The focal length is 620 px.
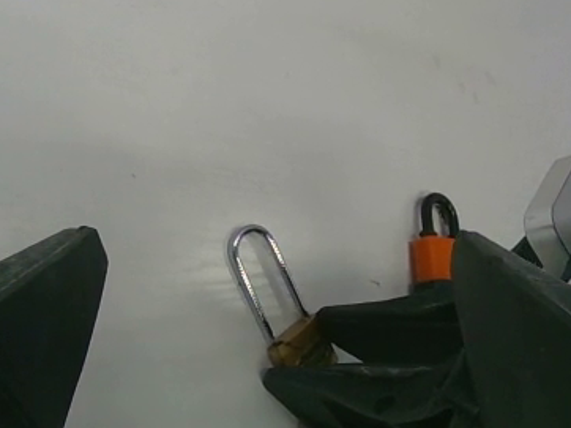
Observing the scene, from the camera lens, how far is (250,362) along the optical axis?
28.3cm

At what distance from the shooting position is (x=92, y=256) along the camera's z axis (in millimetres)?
143

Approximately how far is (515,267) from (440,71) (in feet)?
1.085

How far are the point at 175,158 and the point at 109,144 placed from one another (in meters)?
0.031

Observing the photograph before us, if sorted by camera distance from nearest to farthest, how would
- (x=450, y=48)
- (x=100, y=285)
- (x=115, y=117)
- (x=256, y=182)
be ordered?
(x=100, y=285)
(x=115, y=117)
(x=256, y=182)
(x=450, y=48)

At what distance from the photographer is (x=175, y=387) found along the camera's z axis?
0.848ft

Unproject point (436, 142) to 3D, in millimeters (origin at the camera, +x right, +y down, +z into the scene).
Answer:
(99, -47, 401)

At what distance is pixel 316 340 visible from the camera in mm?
295

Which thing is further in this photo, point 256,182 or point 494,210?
point 494,210

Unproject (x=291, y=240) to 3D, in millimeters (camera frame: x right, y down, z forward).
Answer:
(3, 13, 310)

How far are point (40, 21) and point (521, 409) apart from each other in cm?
22.6

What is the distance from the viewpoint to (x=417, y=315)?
0.854 feet

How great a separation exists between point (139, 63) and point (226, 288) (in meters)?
0.107

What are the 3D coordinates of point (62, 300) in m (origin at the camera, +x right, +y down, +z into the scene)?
(-0.045, 0.017, 0.126)

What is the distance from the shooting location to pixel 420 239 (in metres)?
0.361

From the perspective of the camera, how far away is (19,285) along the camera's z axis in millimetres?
107

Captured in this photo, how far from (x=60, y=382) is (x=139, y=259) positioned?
0.133 m

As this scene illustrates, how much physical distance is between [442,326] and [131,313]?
12.6 cm

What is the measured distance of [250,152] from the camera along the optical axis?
0.303 meters

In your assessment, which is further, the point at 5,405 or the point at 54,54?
the point at 54,54

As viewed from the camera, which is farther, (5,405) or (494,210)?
(494,210)

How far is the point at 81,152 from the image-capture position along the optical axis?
248 millimetres

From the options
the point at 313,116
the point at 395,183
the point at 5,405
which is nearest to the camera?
the point at 5,405
